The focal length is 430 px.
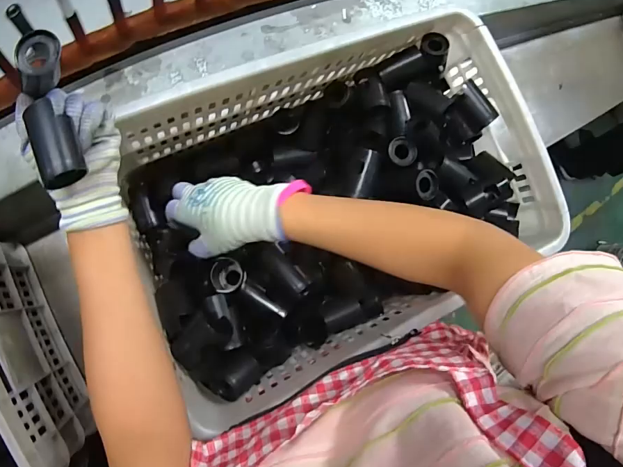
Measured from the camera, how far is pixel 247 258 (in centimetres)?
56.1

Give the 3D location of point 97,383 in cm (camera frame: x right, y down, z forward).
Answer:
(-18.1, 13.0, 31.4)

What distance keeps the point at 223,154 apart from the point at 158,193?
0.11 meters

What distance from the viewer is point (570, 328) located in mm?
223

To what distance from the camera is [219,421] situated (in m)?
0.41

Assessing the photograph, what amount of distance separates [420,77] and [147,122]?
380 mm

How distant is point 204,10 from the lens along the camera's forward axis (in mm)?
483

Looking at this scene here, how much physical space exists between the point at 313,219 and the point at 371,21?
0.34 metres

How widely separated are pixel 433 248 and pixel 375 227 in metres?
0.06

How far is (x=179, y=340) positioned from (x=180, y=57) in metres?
0.35

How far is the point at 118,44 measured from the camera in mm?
463

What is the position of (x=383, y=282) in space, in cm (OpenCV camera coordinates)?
(9.3, 6.4, 54.4)

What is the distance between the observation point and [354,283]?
0.55 m

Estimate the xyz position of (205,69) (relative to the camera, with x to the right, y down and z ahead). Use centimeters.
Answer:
(-13.7, -20.7, 50.7)

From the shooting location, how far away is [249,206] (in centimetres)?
41.9

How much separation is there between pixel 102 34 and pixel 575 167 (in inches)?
76.87

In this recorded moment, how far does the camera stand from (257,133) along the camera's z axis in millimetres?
609

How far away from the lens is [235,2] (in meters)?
0.49
